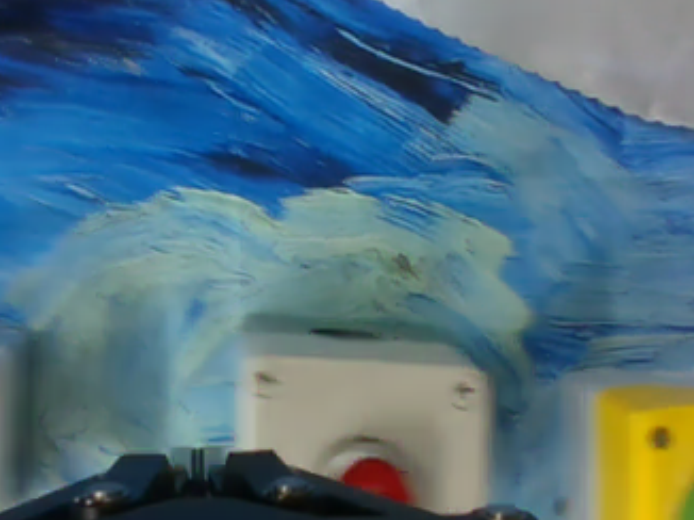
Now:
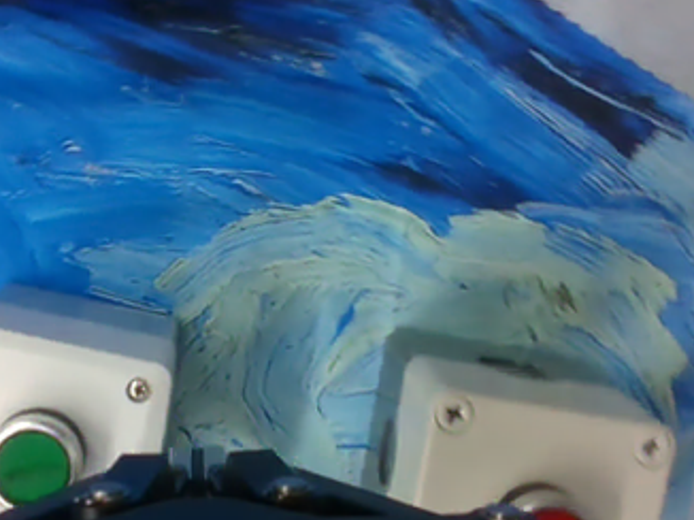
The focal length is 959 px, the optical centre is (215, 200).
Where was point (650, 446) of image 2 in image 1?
[463, 389]
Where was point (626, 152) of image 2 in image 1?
[443, 118]
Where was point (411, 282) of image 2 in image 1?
[255, 268]
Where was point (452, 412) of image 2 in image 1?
[264, 377]
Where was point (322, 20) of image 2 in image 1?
[135, 20]
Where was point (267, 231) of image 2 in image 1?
[106, 233]
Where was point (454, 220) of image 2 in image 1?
[285, 202]
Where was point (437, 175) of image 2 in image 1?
[265, 160]
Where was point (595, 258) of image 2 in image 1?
[427, 224]
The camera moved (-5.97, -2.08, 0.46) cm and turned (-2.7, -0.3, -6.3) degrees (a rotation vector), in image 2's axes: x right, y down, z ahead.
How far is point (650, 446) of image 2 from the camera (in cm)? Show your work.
Same point in image 1: (463, 389)
Lens distortion: small
Without the rotation = (463, 389) rotated by (2.7, 0.3, 6.3) degrees = (447, 369)
Disparity in x = 447 - 650 = -203 px
Pixels from centre = 447 - 215 = 232 px
Depth = (focal length · move right - pixels from centre · move ahead) / disparity = (959 · (-5.97) - 232 · 0.46) / (-203) = (-5725.23 - 106.72) / (-203) = -5831.95 / (-203) = 28.7 cm
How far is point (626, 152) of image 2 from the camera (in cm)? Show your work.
Same point in image 1: (443, 118)
Lens distortion: small
Without the rotation = (443, 118) rotated by (2.7, 0.3, 6.3) degrees = (460, 98)
Disparity in x = 460 - 626 = -166 px
Pixels from centre = 460 - 215 = 245 px
Depth = (focal length · move right - pixels from centre · move ahead) / disparity = (959 · (-5.97) - 245 · 0.46) / (-166) = (-5725.23 - 112.7) / (-166) = -5837.93 / (-166) = 35.2 cm
